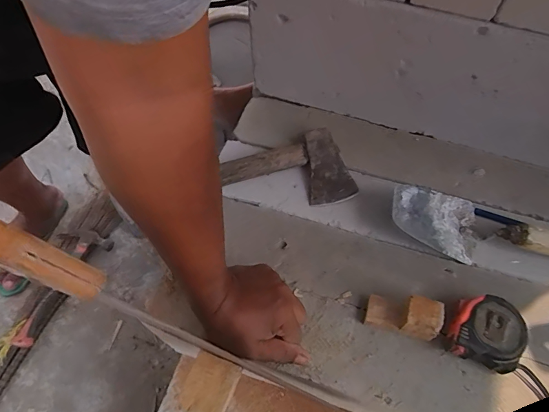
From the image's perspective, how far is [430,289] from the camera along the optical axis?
0.503 metres

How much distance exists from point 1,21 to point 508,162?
65.8 centimetres

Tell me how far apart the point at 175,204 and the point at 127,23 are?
0.139 meters

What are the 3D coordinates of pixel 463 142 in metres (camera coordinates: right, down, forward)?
(0.297, -0.098, 0.610)

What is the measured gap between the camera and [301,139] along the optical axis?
599 mm

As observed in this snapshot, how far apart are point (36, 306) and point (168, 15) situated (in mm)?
892

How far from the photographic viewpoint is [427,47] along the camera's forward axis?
0.493m

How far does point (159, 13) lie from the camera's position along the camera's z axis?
193mm

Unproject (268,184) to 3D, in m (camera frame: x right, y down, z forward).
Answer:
(-0.008, -0.032, 0.591)

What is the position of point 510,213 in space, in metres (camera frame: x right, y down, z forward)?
(0.341, 0.011, 0.561)

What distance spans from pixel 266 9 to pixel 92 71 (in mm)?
382

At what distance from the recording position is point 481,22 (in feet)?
1.495

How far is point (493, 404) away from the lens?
441 millimetres

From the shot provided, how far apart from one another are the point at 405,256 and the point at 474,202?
14.0 centimetres

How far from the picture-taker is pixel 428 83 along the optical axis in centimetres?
54.6

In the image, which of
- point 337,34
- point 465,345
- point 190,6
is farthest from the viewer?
point 337,34

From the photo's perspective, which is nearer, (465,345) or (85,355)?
(465,345)

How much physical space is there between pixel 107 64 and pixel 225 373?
0.335 m

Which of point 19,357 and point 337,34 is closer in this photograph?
point 337,34

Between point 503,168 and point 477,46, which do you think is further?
point 503,168

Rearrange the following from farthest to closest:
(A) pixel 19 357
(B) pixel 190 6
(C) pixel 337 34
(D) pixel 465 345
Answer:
(A) pixel 19 357
(C) pixel 337 34
(D) pixel 465 345
(B) pixel 190 6

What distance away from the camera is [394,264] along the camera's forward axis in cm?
52.4

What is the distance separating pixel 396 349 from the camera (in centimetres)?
47.4
